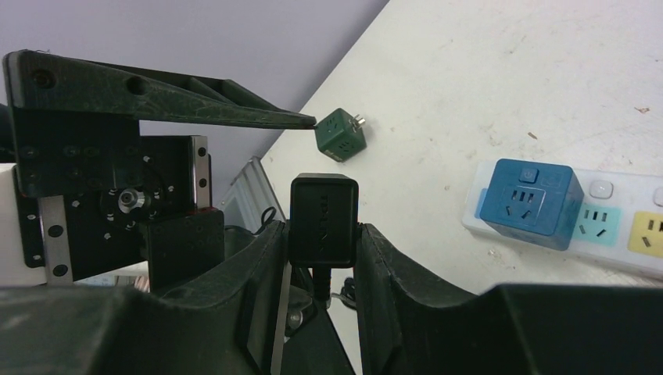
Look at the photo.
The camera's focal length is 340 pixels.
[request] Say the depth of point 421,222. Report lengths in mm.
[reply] Approximately 433 millimeters.
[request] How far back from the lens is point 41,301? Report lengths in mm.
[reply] Approximately 32 millimeters.
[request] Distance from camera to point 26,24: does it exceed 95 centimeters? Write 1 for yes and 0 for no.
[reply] 0
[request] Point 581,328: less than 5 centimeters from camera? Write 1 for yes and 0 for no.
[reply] 1
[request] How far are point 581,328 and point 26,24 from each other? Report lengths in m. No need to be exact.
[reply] Approximately 0.67 meters.
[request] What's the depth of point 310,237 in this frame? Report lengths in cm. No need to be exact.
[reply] Approximately 13 centimeters.
